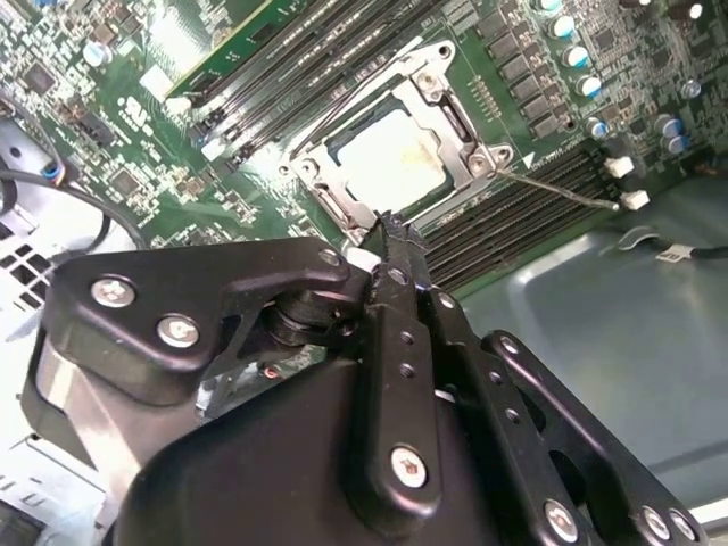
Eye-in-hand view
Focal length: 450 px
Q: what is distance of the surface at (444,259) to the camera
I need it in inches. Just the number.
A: 9.8
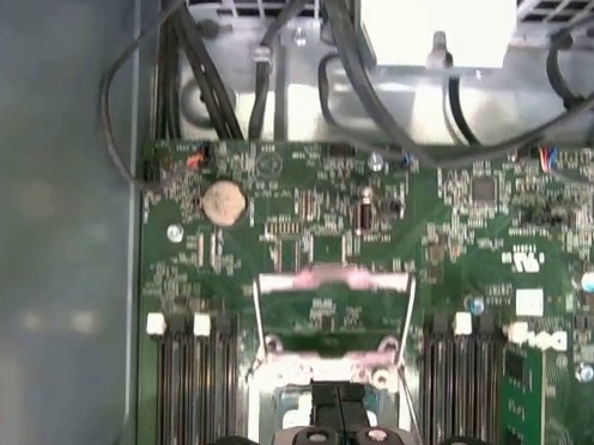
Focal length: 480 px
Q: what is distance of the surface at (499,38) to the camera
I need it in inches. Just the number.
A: 5.7
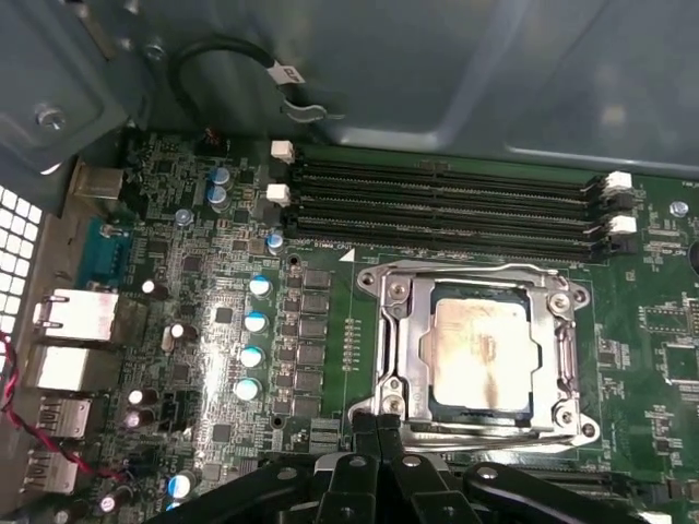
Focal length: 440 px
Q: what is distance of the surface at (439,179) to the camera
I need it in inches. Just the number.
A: 7.7
